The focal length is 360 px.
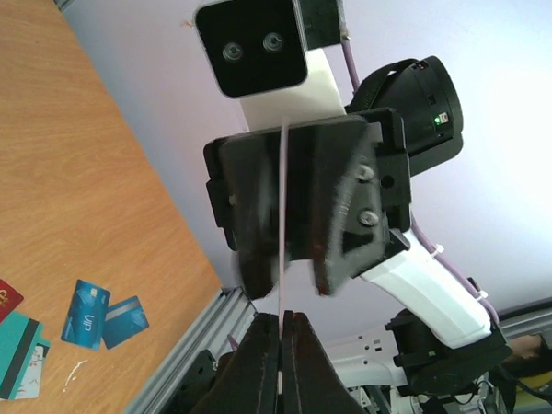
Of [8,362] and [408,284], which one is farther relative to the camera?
[8,362]

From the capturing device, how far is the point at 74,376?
0.435m

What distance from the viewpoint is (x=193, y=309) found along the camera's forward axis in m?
0.674

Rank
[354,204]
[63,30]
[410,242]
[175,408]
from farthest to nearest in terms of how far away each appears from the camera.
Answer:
[63,30] → [175,408] → [410,242] → [354,204]

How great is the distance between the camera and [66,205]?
528 millimetres

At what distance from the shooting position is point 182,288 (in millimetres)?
673

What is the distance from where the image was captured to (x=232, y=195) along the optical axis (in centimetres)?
13.7

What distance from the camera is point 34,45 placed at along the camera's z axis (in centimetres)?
60.4

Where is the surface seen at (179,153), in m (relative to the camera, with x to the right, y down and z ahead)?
(-0.203, -0.114, 0.762)

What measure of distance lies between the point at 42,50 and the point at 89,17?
0.555 ft

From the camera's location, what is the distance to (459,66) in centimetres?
59.4

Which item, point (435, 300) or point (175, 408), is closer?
point (435, 300)

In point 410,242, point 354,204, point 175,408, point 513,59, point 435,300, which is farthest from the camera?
point 513,59

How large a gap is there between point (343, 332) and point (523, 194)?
453 millimetres

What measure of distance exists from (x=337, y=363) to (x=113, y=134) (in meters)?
0.562

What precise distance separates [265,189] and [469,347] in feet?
1.159

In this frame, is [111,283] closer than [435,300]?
No

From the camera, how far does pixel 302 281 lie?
0.797m

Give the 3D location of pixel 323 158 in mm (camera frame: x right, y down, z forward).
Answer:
(19, -19, 141)

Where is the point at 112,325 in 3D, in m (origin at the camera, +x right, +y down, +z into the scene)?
(-0.232, 0.168, 0.510)

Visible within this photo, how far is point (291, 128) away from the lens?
164 millimetres

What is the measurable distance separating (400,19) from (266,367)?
2.184 ft

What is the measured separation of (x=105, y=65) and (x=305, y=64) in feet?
2.443
